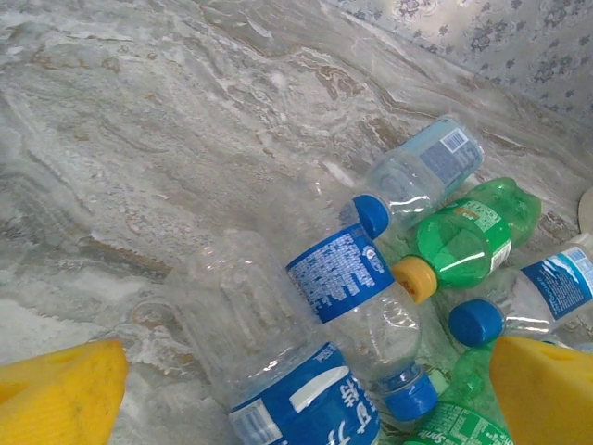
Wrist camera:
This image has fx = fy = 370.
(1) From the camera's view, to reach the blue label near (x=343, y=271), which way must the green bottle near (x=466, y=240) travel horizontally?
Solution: left
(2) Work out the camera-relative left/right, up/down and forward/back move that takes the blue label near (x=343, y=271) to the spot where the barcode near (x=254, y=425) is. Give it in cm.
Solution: left: 4.4 cm / down: 6.1 cm / back: 4.7 cm
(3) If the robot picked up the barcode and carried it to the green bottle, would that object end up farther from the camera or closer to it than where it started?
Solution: farther
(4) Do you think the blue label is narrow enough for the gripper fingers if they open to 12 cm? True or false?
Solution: true
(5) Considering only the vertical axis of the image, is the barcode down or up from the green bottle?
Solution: down
